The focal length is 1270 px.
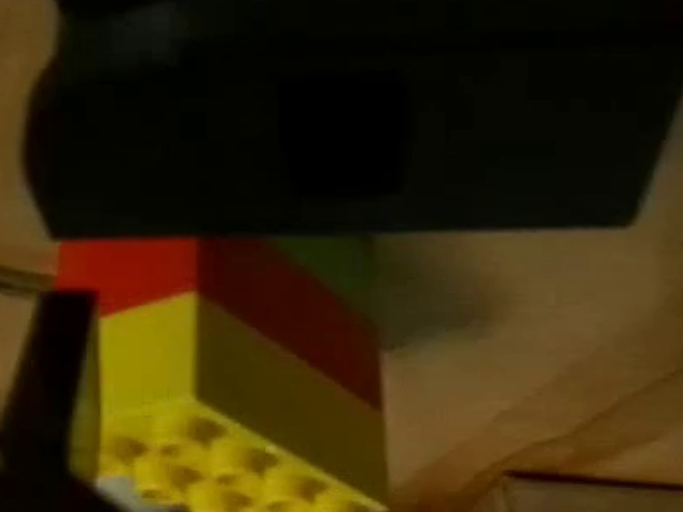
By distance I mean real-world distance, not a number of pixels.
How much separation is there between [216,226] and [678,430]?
9.49 inches

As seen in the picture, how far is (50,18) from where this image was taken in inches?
7.81

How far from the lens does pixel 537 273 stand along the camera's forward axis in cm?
28.9

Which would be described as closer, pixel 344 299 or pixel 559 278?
pixel 344 299

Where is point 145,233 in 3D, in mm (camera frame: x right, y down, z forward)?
(-27, -3, 174)

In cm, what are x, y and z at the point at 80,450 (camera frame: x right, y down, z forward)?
(-2.8, 2.1, 13.3)

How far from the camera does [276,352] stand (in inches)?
8.69

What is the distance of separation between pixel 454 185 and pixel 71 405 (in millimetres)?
64

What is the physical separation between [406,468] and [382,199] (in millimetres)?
244

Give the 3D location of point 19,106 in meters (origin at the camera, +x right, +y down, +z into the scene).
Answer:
(-0.057, -0.027, 0.219)

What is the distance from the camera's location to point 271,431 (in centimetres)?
21.1

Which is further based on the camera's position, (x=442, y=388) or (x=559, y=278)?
(x=442, y=388)

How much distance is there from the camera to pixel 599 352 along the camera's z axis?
330mm

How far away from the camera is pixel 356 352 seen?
24.6 centimetres

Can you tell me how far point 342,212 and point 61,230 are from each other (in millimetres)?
39

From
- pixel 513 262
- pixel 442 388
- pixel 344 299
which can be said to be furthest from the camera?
pixel 442 388

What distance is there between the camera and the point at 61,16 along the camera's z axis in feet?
0.54

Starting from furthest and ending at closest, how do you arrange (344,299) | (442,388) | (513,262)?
(442,388)
(513,262)
(344,299)

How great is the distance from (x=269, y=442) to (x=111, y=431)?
2.6 cm

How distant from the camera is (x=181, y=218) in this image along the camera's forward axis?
171 mm

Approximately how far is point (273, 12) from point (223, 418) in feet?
0.26

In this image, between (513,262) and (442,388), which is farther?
(442,388)

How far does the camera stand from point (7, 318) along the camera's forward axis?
0.29 meters
